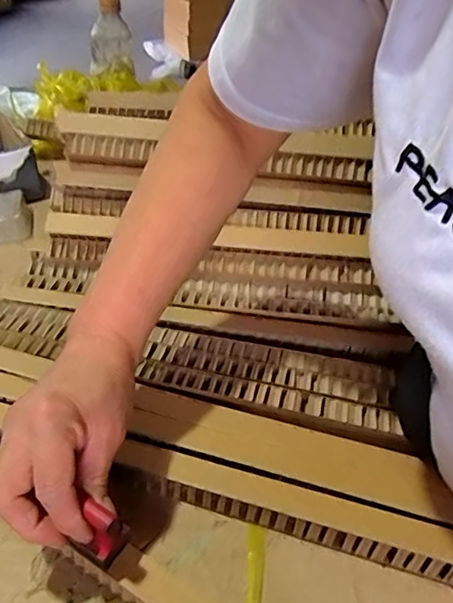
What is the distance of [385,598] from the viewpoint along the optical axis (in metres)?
0.340

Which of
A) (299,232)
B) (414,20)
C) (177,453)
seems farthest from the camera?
(299,232)

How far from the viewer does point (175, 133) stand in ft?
1.283

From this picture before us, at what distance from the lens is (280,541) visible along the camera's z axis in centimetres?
36.3

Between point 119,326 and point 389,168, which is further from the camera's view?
point 119,326

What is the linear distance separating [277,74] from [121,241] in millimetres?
150

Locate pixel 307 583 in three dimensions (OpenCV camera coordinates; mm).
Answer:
(55, 193, 343)

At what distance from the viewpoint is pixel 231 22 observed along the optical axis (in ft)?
1.155

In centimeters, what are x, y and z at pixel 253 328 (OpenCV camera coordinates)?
(2.7, 2.9, 52.9)

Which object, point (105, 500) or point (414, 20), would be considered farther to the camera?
point (105, 500)

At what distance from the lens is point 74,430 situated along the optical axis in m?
0.294

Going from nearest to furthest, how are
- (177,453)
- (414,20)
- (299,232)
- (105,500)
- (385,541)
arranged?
(414,20) → (105,500) → (385,541) → (177,453) → (299,232)

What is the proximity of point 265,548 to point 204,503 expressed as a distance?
0.054 metres

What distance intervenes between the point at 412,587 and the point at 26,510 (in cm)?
26.2

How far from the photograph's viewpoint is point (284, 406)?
0.444 meters

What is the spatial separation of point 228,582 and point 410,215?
0.842 feet

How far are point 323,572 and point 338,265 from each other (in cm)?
32.1

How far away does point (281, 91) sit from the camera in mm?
333

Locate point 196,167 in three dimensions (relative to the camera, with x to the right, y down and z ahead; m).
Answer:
(-0.023, -0.096, 0.385)

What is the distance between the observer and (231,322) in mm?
536

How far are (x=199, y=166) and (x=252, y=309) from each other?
0.206m

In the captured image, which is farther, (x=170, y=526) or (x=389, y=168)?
(x=170, y=526)

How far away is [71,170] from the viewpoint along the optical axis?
0.595 meters
